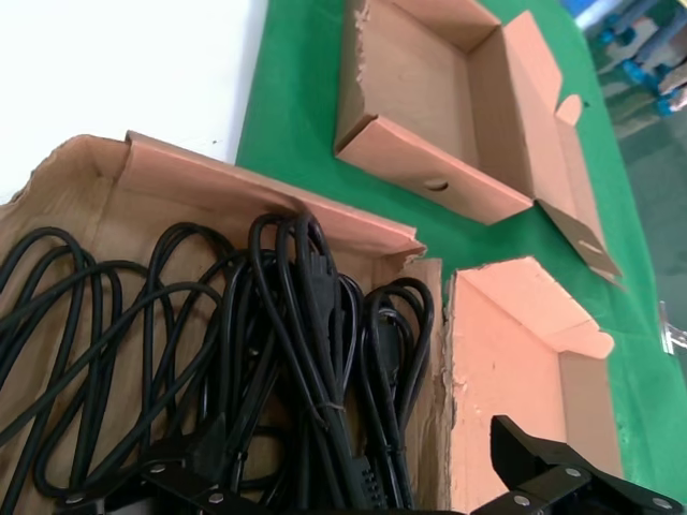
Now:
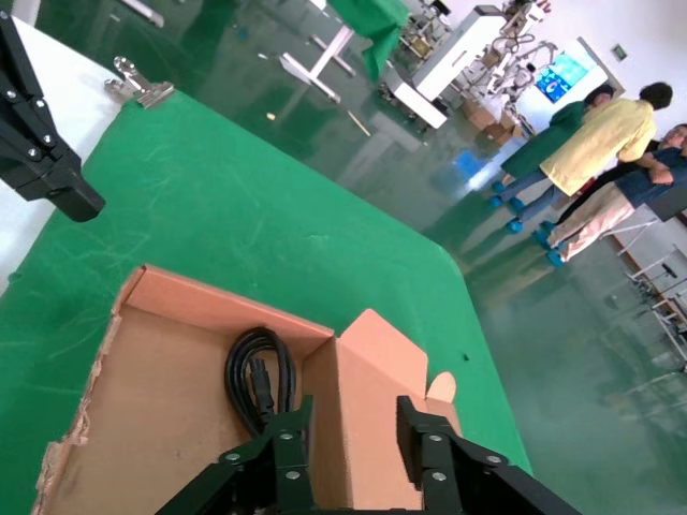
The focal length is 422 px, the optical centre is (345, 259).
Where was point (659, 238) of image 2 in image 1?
out of view
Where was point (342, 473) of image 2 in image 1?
[512, 103]
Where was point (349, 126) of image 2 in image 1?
out of view
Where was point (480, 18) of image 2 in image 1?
out of view
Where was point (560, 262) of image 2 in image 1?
[669, 111]
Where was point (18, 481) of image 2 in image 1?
[318, 53]
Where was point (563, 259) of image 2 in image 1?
[673, 107]
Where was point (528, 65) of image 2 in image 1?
out of view
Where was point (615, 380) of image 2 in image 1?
out of view
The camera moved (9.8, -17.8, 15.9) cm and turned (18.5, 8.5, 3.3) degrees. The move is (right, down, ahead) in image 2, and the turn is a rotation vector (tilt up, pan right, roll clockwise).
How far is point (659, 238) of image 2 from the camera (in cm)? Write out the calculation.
In image 1: out of view, so can't triangulate
Depth ≈ 520.3 cm
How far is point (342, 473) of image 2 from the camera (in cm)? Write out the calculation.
In image 1: (512, 103)
Lens distortion: small
Corrected for the turn = (512, 103) rotated by (-18.5, -8.5, -3.3) degrees = (430, 243)
Disparity in y = 243 − 473 = -230 px
Pixels from centre = 243 − 259 = -16 px
Depth = (focal length × move down − pixels from centre × move ahead) / disparity = (422 × (-17.8) − (-16) × 15.9) / (-230) = (-7511.6 − (-254.4)) / (-230) = -7257.2 / (-230) = 31.6 cm
